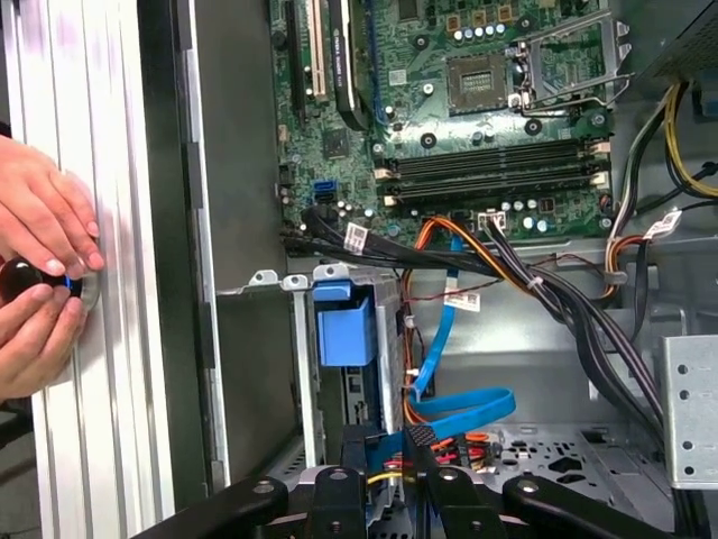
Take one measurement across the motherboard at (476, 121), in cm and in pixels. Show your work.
Real span ≈ 25.1 cm
Edge pixels: (277, 121), (611, 121)
Span in pixels = 611 − 277 = 334 px
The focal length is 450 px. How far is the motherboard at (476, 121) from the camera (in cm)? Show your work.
Distance = focal length × real span ÷ span in pixels = 450 × 25.1 ÷ 334 = 33.8 cm
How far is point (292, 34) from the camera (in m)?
0.353
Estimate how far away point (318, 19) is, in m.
0.344
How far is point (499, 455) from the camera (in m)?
0.313
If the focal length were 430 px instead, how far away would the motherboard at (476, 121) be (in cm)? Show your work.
Distance = focal length × real span ÷ span in pixels = 430 × 25.1 ÷ 334 = 32.3 cm
